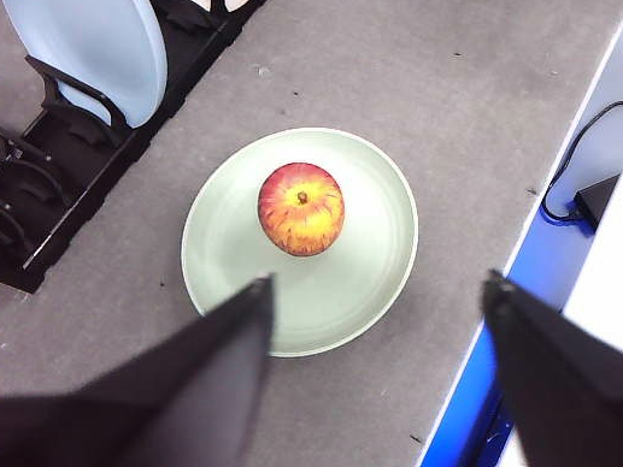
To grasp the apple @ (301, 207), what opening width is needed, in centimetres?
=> I'd put it at 6.5 centimetres.
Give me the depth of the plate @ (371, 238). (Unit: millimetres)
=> Depth: 472 millimetres.
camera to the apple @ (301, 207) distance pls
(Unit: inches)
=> It's 16.1 inches away.
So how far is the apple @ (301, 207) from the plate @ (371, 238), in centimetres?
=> Around 8.7 centimetres.
